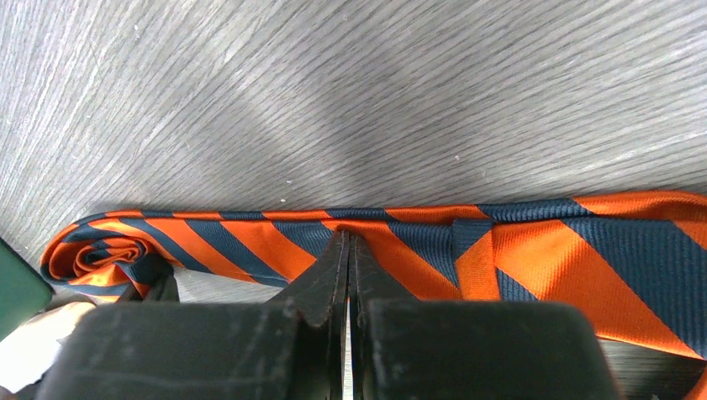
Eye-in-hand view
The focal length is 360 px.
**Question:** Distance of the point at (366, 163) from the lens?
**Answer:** 0.13 m

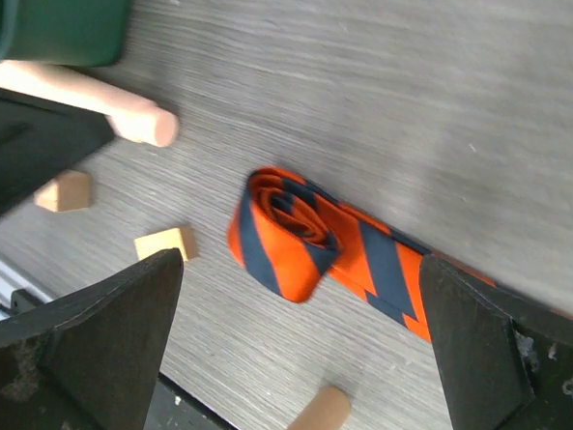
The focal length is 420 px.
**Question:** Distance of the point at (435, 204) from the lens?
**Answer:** 0.22 m

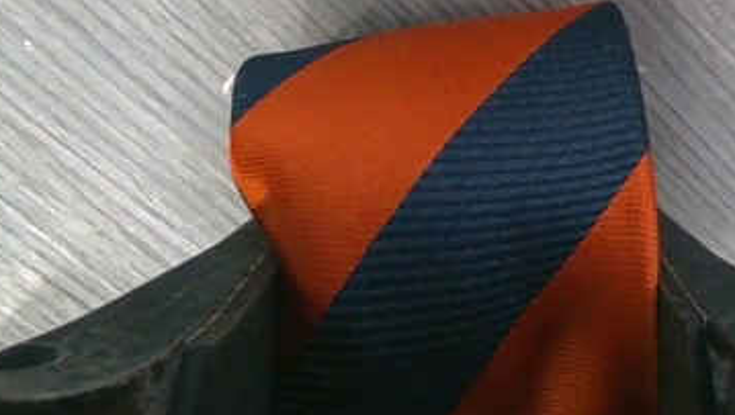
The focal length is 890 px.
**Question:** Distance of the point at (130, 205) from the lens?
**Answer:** 0.16 m

